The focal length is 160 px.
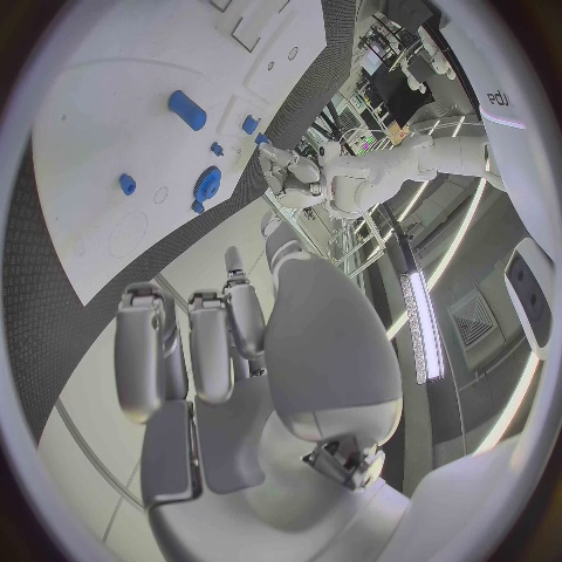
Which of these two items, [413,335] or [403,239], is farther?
[403,239]

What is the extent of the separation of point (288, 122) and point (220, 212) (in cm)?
30.5

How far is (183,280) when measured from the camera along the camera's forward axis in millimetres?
1035

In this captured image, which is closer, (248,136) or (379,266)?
(248,136)

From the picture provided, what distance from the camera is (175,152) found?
0.144m

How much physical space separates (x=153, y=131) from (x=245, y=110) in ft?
0.497

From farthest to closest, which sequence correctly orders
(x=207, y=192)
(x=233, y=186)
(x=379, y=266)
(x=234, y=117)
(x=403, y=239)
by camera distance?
1. (x=379, y=266)
2. (x=403, y=239)
3. (x=233, y=186)
4. (x=207, y=192)
5. (x=234, y=117)

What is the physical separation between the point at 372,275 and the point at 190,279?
8.822 ft

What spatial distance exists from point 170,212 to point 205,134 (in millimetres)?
118

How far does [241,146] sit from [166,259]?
0.853 ft

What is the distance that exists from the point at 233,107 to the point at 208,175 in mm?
102

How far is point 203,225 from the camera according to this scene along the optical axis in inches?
15.76

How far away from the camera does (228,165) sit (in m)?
0.292

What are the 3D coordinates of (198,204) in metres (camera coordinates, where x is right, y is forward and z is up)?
(-0.145, 0.263, 0.115)

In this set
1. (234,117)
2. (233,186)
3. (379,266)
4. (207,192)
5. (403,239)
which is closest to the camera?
(234,117)

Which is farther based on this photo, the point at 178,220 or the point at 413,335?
the point at 413,335

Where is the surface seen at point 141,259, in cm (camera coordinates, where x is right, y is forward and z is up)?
(-23.3, 21.4, 2.9)

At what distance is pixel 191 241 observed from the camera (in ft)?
1.292

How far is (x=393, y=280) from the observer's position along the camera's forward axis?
204.8 centimetres

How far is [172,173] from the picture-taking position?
0.546 feet

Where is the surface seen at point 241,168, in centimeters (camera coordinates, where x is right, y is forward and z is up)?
(-8.5, 35.5, 22.8)

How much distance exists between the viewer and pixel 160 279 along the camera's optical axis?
0.923 meters

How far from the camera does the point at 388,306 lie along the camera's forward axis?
1.977 metres
